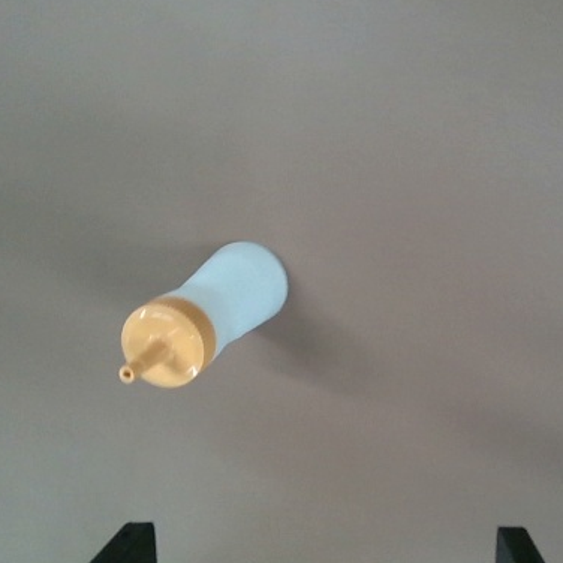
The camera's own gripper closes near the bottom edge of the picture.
the bottle at [177, 333] offset left or right of the jaws - left 0.099 m
approach-axis distance from the gripper tips to the bottle at [177, 333] - 0.181 m
